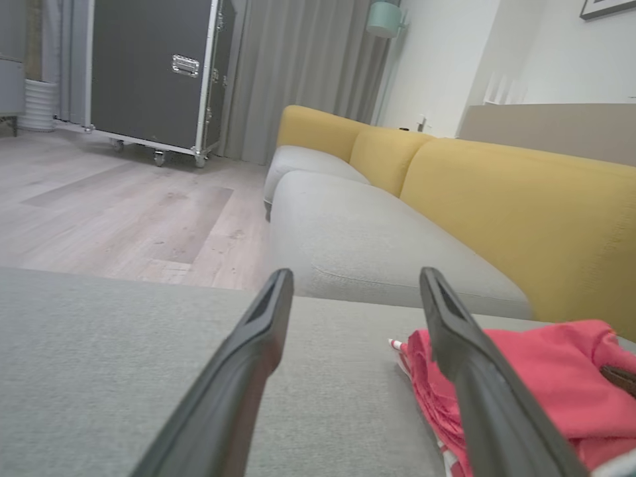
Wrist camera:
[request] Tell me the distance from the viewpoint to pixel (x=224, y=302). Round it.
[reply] 36 cm
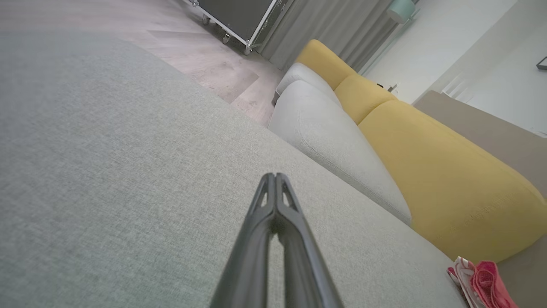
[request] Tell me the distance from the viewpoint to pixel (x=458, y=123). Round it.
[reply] 125 cm
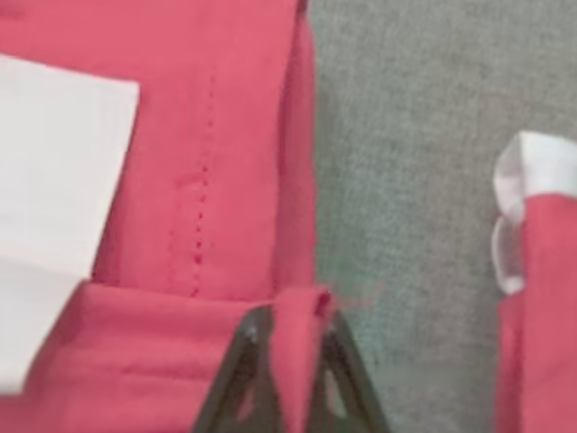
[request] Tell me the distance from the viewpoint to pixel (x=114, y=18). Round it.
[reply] 14 cm
